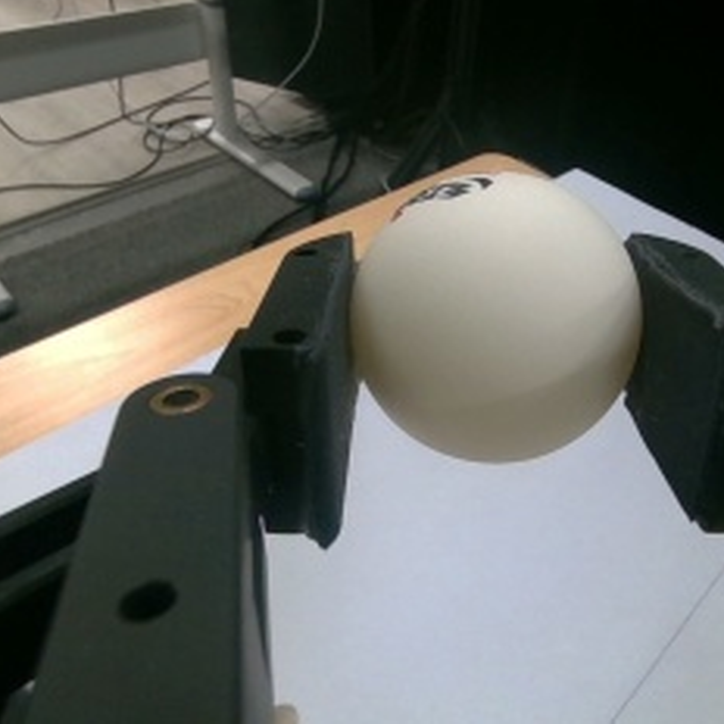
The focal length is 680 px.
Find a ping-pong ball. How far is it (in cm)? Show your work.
Location: (494, 304)
Edge pixels: (494, 176), (494, 460)
Size in the image = 460 - 176 = 284 px
True size ≈ 4.3 cm
Distance from the camera = focal length · true size / size in the image = 680 · 4.3 / 284 = 10.3 cm
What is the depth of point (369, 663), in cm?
29.2
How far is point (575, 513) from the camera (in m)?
0.361
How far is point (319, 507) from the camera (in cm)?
8.7
